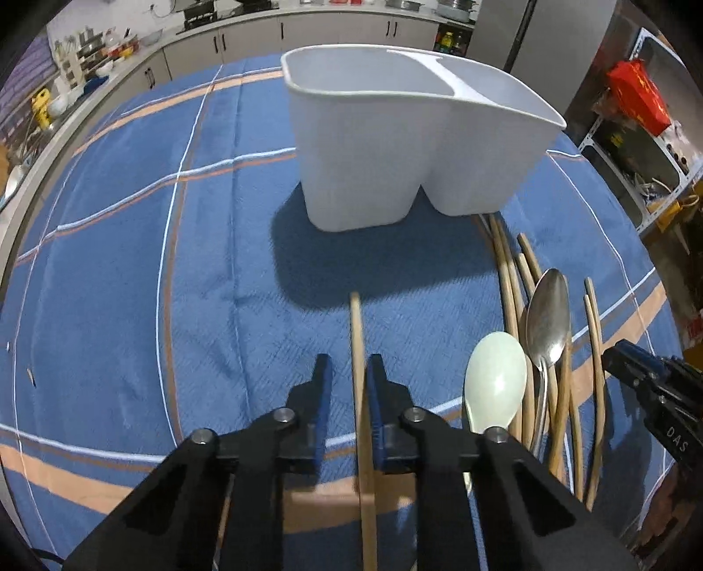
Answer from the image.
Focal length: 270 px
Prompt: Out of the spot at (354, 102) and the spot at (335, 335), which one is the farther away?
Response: spot at (335, 335)

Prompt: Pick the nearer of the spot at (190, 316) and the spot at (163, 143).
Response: spot at (190, 316)

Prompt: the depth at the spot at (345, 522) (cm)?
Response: 9.3

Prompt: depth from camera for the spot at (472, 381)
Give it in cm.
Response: 12.0

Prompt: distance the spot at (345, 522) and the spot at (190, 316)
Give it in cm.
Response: 13.2

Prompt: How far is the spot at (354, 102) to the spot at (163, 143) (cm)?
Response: 23.6

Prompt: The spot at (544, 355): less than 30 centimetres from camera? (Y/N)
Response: Y

